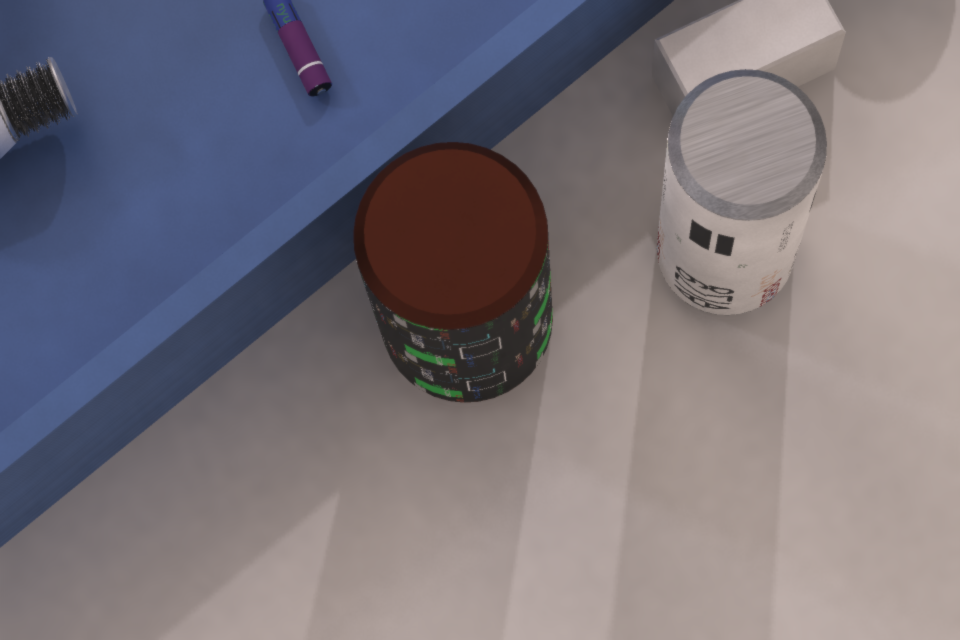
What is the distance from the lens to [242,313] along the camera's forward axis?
88.2 centimetres

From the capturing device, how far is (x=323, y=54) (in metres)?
0.945

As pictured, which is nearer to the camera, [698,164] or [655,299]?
[698,164]

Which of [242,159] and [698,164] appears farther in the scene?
[242,159]

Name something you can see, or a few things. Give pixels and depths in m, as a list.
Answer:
- can [738, 189]: 0.787 m
- block [750, 43]: 0.897 m

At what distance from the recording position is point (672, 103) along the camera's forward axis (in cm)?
92.4

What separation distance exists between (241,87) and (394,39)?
6.4 centimetres

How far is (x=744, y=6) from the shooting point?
0.901 metres

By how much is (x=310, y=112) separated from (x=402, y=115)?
88 mm

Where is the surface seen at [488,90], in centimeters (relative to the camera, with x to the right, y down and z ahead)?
(0.3, -8.4, 87.4)

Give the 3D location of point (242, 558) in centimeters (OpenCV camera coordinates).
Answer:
(-9.0, 9.0, 89.9)

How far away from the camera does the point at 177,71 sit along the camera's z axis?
3.104 ft

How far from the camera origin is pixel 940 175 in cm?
92.5

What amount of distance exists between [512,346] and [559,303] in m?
0.077

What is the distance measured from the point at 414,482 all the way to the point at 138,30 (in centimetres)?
21.5

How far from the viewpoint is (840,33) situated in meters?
0.898

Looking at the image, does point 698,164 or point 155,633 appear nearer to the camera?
point 698,164

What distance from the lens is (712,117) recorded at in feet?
2.605
